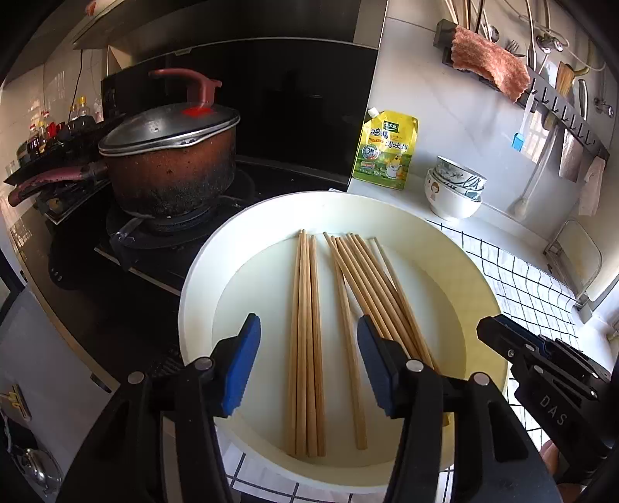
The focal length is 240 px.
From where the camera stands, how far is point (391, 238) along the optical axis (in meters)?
0.29

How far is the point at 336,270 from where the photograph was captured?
260 mm

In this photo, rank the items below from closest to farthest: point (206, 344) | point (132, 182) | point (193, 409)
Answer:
1. point (193, 409)
2. point (206, 344)
3. point (132, 182)

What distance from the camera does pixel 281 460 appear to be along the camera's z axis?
95 mm

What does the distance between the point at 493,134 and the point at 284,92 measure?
1.574ft

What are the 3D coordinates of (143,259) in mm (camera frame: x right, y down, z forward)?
(-215, -1, 253)

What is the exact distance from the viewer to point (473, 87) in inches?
12.50

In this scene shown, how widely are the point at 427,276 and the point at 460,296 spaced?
2.13 inches

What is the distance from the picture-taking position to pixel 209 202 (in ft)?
0.87

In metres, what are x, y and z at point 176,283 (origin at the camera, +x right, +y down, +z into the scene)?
(-0.155, 0.028, 0.246)

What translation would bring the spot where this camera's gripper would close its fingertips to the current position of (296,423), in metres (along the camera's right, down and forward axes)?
(-0.009, 0.085, 0.014)

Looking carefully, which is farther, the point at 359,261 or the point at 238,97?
the point at 238,97

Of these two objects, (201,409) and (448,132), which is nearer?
(201,409)

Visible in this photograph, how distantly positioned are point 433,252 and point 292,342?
0.20 meters

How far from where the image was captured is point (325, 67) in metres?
0.34

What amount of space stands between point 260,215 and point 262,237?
0.03m

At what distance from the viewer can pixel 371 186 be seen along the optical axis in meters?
0.49

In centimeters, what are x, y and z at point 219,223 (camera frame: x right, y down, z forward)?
(-11.8, -4.7, 29.4)

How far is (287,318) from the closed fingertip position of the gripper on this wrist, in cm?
8.5

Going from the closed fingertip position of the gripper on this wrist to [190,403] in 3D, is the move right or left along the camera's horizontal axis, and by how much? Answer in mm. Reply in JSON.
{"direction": "left", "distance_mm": 35}

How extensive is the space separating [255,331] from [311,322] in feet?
0.35

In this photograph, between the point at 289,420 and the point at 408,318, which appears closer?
the point at 289,420

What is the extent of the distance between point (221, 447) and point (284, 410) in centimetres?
6.3

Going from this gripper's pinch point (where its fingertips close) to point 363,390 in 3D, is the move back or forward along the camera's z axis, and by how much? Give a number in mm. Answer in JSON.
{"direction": "forward", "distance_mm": 40}

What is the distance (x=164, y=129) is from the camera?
0.18 metres

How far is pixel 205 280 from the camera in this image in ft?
0.60

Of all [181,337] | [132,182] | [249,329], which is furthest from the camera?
[132,182]
